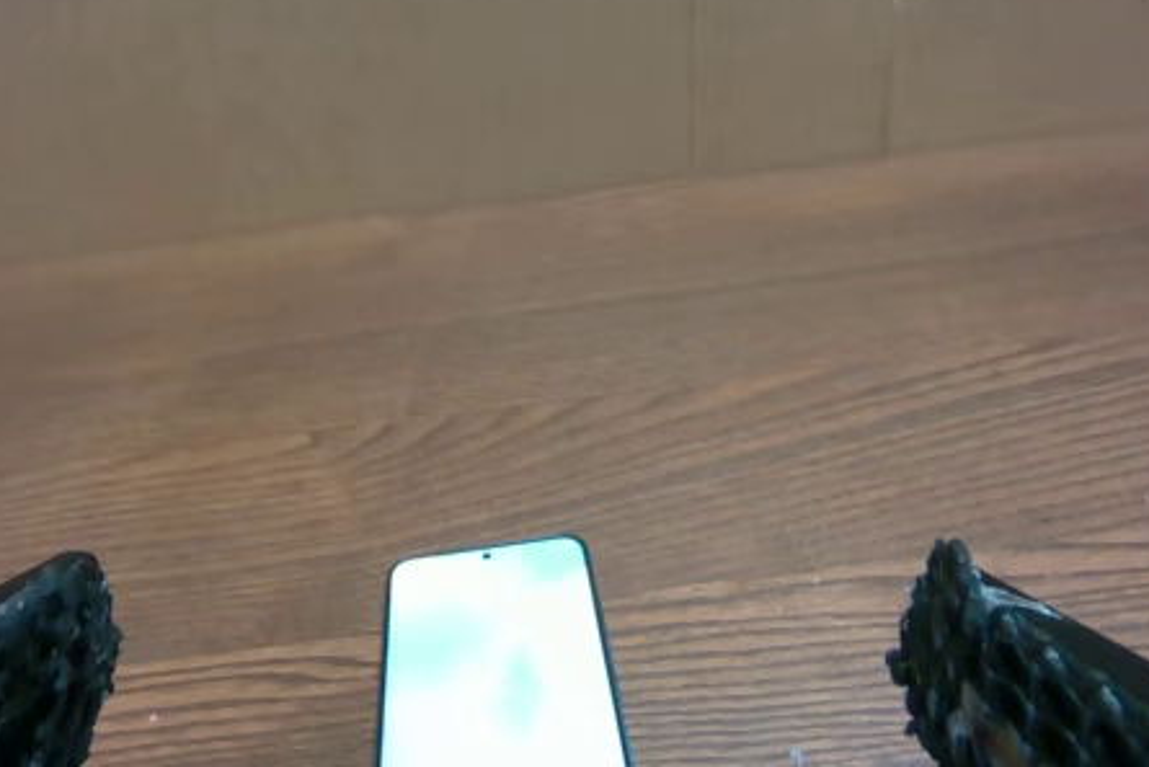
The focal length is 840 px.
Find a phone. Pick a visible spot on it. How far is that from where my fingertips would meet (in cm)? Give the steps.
Where the fingertips would meet: pixel (515, 600), depth ≈ 9.5 cm
Phone: pixel (502, 690), depth ≈ 26.9 cm
Forward = object depth - fingertip depth = 26.9 - 9.5 = 17.4 cm
Right of the fingertips ≈ -0.6 cm
Down from the fingertips ≈ 9.1 cm
Total distance = √(forward² + right² + down²) = √(17.4² + (-0.6)² + 9.1²) = 19.6 cm
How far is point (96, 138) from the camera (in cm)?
58.4
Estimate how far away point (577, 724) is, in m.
0.256
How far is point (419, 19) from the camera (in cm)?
56.3
